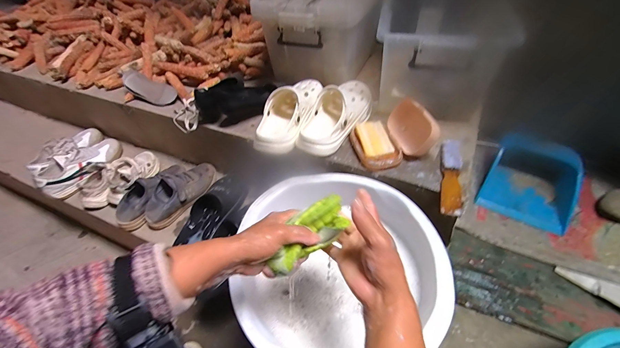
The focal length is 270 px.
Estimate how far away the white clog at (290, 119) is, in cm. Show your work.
Edges: (306, 79), (269, 153)
Real size parallel to the image plane ≈ 21.3 cm
Size in pixels = √((306 − 269)² + (153 − 79)²) = 83 px
Depth = focal length × real size / size in pixels = 270 × 21.3 / 83 = 69.3 cm
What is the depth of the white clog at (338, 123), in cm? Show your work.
Edges: (358, 80), (316, 156)
Real size parallel to the image plane ≈ 21.7 cm
Size in pixels = √((358 − 316)² + (156 − 80)²) = 87 px
Depth = focal length × real size / size in pixels = 270 × 21.7 / 87 = 67.3 cm
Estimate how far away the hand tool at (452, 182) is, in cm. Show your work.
Edges: (451, 139), (451, 216)
Real size parallel to the image plane ≈ 16.1 cm
Size in pixels = 216 − 139 = 77 px
Depth = focal length × real size / size in pixels = 270 × 16.1 / 77 = 56.5 cm
